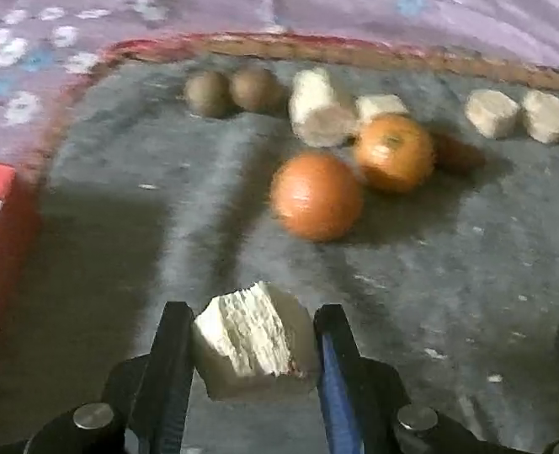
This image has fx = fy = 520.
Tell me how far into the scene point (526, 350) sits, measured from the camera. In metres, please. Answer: 0.183 metres
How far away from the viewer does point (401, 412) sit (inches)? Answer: 3.2 inches
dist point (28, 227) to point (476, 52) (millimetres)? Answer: 258 millimetres
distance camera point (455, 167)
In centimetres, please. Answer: 22.8 centimetres
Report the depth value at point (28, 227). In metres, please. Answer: 0.196 metres
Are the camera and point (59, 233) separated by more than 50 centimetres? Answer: no
